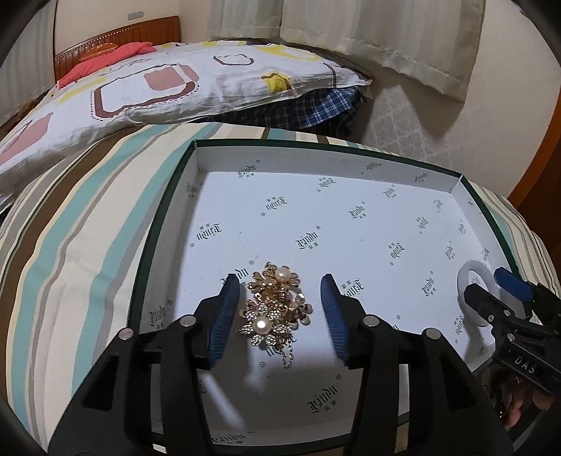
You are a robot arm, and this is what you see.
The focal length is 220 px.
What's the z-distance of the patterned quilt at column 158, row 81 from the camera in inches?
13.9 inches

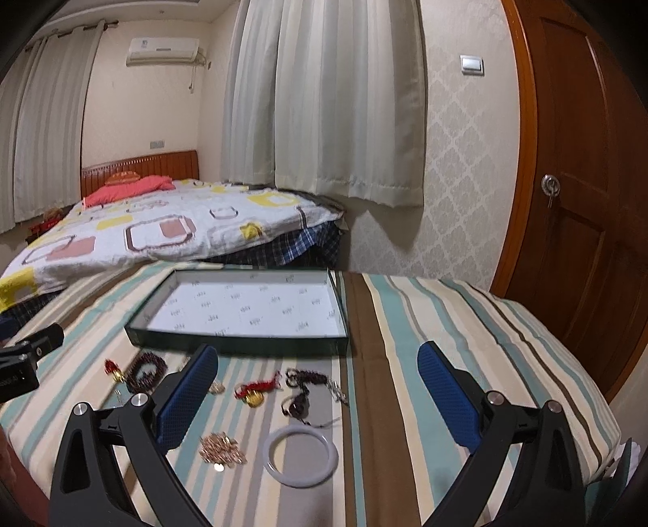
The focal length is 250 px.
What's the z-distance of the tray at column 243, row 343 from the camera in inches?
11.8 inches

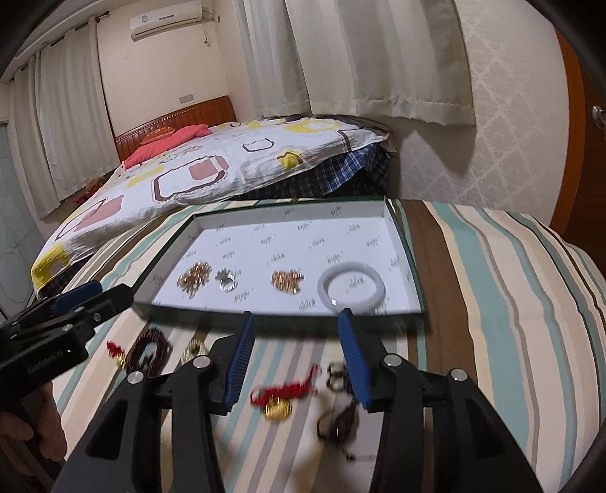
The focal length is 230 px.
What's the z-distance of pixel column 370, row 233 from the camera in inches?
12.2 inches

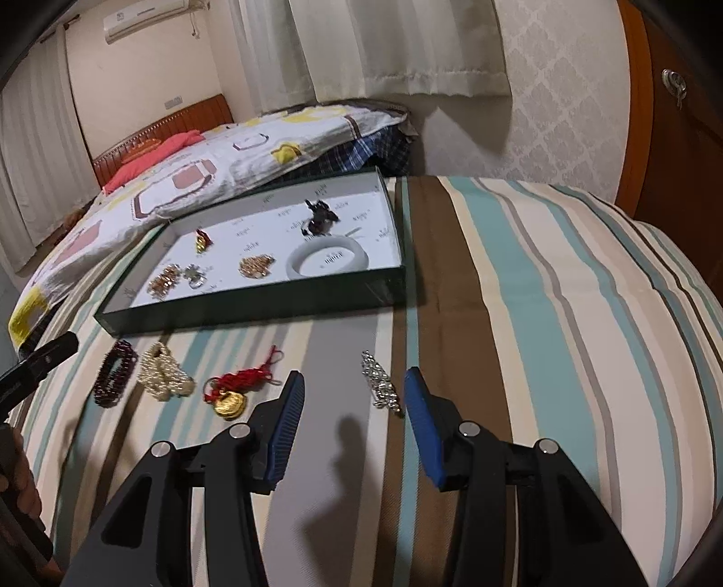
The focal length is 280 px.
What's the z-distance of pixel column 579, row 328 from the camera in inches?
5.9 inches

